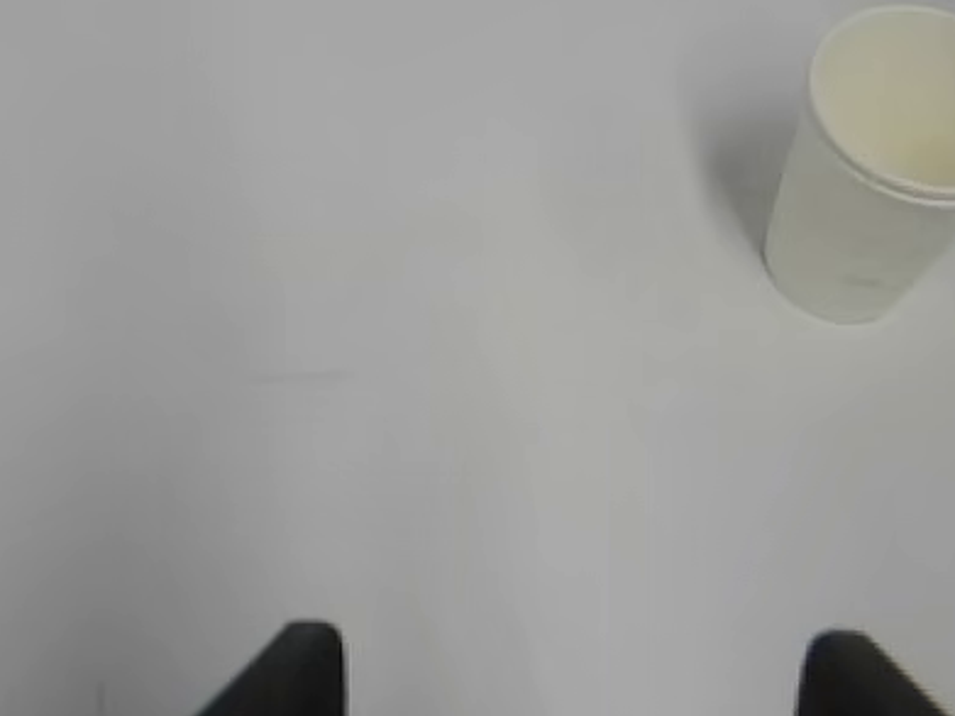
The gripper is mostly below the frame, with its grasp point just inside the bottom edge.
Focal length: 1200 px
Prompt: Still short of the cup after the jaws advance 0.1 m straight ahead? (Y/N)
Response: Y

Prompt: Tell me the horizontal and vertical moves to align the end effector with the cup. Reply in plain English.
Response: Shift it 0.11 m to the right and 0.01 m up.

